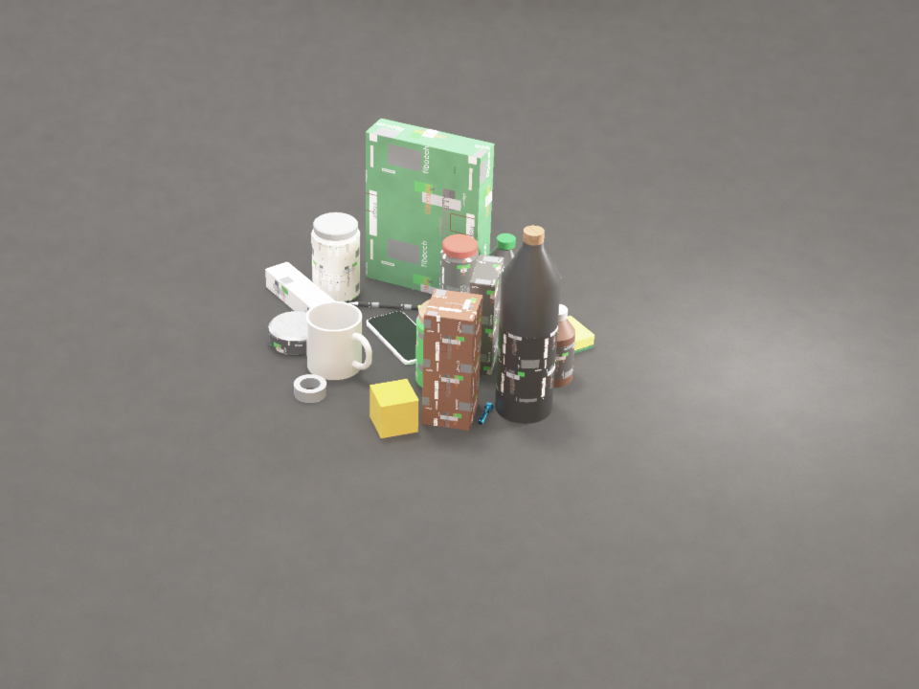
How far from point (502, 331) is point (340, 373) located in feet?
0.961

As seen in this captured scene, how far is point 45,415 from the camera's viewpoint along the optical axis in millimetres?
2599

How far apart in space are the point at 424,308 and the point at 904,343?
31.91 inches

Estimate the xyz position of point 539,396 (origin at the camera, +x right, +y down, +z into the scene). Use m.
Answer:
(0.120, 0.078, 2.596)

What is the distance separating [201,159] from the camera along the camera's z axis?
10.855 feet

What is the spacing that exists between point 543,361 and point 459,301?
0.510ft

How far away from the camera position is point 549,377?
2.592 m

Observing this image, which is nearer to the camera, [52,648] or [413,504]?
[52,648]

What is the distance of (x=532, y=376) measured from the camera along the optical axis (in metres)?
2.570

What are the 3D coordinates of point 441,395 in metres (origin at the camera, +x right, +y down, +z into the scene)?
(-0.026, 0.076, 2.572)

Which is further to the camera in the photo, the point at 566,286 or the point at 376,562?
the point at 566,286

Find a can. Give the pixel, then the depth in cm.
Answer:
(289, 333), 274.3 cm

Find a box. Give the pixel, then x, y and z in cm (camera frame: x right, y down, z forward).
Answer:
(490, 294), at (4.8, -7.7, 264.0)

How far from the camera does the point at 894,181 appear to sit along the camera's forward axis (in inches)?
130.46

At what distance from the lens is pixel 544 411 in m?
2.619

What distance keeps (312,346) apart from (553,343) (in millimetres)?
387

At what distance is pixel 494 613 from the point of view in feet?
7.417

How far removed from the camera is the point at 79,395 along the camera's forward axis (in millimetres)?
2645
